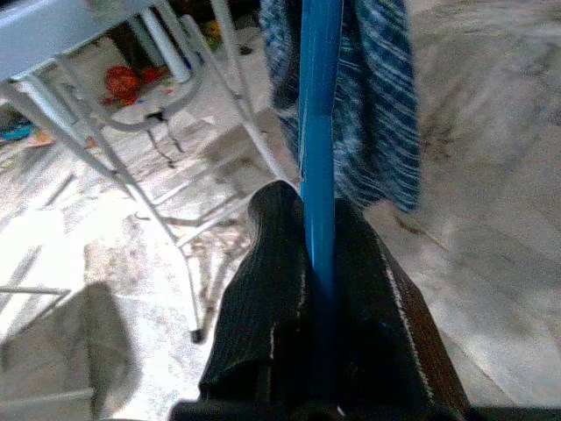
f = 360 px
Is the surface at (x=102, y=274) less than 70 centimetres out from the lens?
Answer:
no
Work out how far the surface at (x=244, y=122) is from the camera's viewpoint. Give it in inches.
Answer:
Estimated at 36.8 inches.
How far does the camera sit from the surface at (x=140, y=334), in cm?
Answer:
About 94.2 centimetres.
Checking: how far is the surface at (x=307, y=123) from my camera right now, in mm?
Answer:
Its depth is about 87 millimetres.
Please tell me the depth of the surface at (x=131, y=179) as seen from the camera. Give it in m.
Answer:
It's 0.881 metres away.
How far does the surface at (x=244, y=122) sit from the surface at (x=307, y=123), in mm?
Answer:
Close to 876 millimetres.
